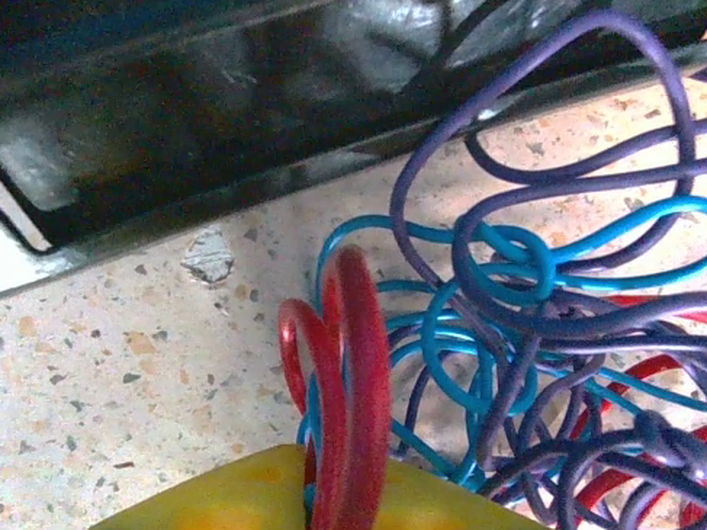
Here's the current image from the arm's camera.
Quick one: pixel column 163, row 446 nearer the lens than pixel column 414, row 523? no
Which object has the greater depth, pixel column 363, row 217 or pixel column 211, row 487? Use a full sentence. Between pixel column 211, row 487 and pixel column 363, row 217, the one that lies farther from the camera is pixel column 363, row 217.
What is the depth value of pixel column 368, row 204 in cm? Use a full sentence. Pixel column 368, row 204 lies at roughly 10.1 cm from the camera.
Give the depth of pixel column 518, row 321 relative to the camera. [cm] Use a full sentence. In this image, the depth of pixel column 518, row 321 is roughly 7.0 cm.
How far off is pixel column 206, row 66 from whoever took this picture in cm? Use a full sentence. The estimated depth of pixel column 206, row 66 from the camera is 5.4 cm.
